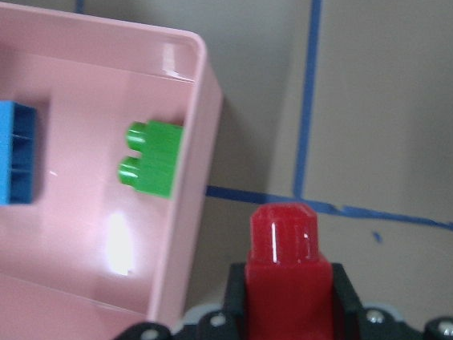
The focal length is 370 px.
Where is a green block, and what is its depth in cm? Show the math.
Pixel: (150, 172)
Opposite edges: (142, 192), (156, 121)
Size in pixels = √((156 − 142)² + (192 − 121)²) = 72 px
Actual size ≈ 6.1 cm
Distance from the camera = focal length × actual size / size in pixels = 370 × 6.1 / 72 = 31.3 cm
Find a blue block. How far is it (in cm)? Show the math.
Pixel: (17, 117)
Opposite edges: (18, 103), (18, 203)
Size in pixels = 203 − 103 = 100 px
Actual size ≈ 9.2 cm
Distance from the camera = focal length × actual size / size in pixels = 370 × 9.2 / 100 = 34.0 cm
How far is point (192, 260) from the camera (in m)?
0.34
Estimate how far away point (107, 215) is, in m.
0.35
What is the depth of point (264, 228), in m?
0.14
